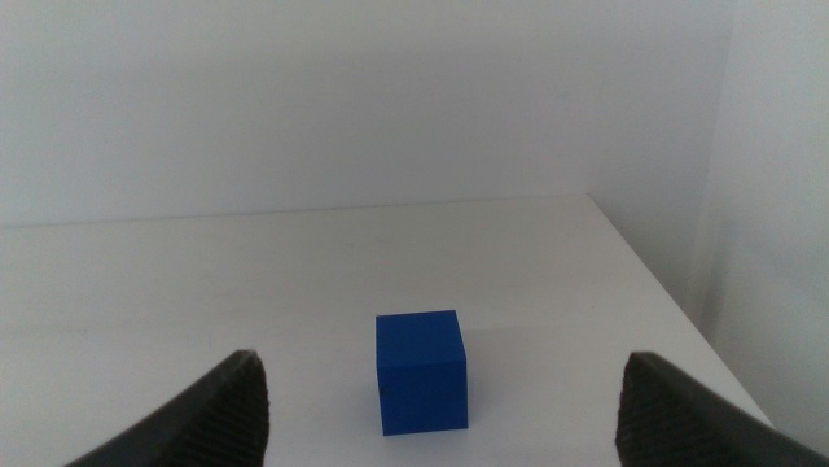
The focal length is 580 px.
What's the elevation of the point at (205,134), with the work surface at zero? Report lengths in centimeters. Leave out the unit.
9.5
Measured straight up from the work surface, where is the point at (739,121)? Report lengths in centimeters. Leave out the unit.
8.7
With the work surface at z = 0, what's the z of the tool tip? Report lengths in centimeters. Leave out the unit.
16.2
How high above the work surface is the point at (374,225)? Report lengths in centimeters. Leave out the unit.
0.0
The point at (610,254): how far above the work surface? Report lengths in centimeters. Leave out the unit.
0.0
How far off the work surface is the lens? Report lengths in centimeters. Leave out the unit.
24.0
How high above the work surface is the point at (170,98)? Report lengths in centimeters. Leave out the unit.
13.5
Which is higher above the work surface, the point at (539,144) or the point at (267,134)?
point at (267,134)
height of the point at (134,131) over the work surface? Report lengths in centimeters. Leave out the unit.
10.3
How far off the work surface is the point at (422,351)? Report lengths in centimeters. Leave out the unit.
5.0
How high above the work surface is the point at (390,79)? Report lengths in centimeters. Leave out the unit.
14.2
